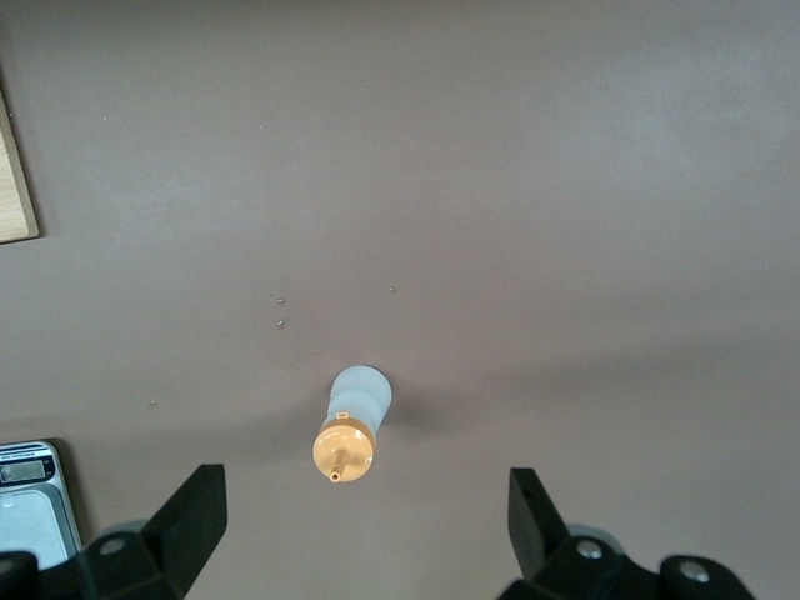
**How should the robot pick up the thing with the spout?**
It should grip the body gently from the sides and keep it upright, in case it is soft or has liquid inside.

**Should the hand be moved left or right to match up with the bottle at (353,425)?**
Left

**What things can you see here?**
I can see a pale blue bottle with an orange-yellow top, part of a digital scale, the edge of a light wooden board, a few small droplets and two black gripper fingers.

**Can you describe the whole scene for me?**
The camera looks down on a mostly bare grey-brown surface, with two black gripper fingers reaching in from the bottom. A pale blue container with an orange-yellow spouted top stands near the middle, and a few clear droplets are scattered nearby. Part of a wooden board and part of a digital scale show at the left edge.

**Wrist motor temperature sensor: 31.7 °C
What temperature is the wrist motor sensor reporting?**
The wrist motor sensor is reporting 31.7 °C.

